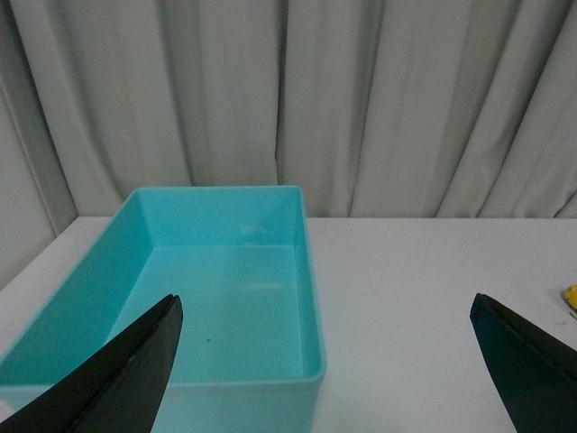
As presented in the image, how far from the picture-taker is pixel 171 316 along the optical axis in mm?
93

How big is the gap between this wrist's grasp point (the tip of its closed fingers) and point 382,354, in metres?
0.331

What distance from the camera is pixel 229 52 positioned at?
0.477 metres

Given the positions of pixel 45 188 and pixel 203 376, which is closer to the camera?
pixel 203 376

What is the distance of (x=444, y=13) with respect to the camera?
17.93 inches

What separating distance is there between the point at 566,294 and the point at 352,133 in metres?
0.363

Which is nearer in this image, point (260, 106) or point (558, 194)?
point (260, 106)

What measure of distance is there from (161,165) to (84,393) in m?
0.524

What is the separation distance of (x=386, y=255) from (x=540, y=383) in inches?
19.41

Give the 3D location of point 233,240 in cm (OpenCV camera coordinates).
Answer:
(-8.4, 2.8, 54.8)

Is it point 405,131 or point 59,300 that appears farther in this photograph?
point 405,131

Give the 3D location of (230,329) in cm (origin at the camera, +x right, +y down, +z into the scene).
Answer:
(-6.7, 12.5, 41.7)

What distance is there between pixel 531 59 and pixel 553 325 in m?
0.355

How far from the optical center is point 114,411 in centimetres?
6.9

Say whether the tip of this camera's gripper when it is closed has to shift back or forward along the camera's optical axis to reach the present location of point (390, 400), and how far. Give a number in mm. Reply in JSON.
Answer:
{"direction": "forward", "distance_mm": 248}

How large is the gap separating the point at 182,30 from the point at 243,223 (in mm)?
274

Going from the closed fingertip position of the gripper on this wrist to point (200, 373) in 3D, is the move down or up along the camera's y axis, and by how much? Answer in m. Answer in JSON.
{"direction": "down", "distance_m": 0.133}

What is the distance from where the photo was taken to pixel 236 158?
1.822ft

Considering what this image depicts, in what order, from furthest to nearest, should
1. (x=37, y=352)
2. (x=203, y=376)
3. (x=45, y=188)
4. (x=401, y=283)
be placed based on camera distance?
1. (x=45, y=188)
2. (x=401, y=283)
3. (x=203, y=376)
4. (x=37, y=352)

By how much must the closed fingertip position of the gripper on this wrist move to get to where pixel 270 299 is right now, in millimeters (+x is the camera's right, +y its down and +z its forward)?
(-31, 77, 351)

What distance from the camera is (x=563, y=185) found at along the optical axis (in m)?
0.586

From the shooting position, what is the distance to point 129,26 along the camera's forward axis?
0.457m

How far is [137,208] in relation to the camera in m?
0.504

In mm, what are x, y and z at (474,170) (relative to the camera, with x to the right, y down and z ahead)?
(302, -84, 580)

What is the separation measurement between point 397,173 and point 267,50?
0.272 meters

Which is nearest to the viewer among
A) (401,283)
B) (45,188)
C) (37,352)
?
(37,352)

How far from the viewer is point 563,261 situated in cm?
54.9
